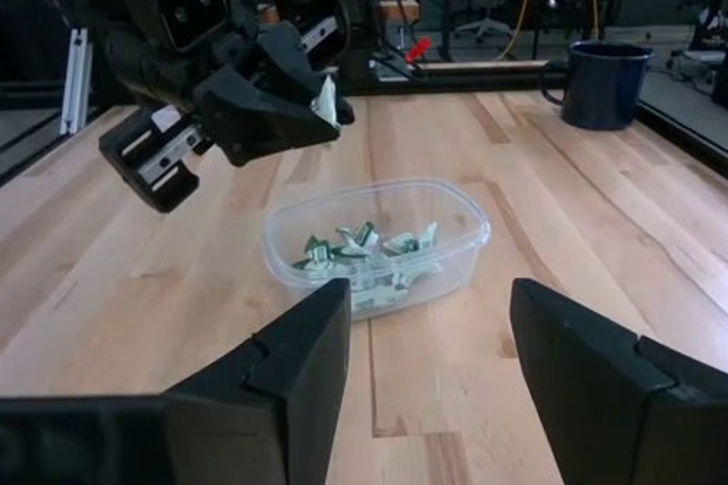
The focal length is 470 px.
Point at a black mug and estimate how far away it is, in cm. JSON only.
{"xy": [606, 66], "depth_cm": 54.3}
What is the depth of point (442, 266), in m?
0.30
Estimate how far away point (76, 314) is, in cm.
30.6
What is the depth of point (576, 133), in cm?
56.7
